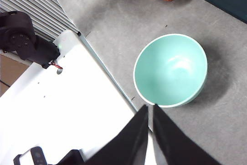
Report the depth value at the bowl @ (169, 69). Use a full sentence.

The scene depth at the bowl @ (169, 69) is 37.0 centimeters.

lateral offset of the bowl @ (169, 69) from the gripper fingers? Use a full sentence.

The TCP must translate sideways to align with the bowl @ (169, 69), by 3.6 centimeters to the right.

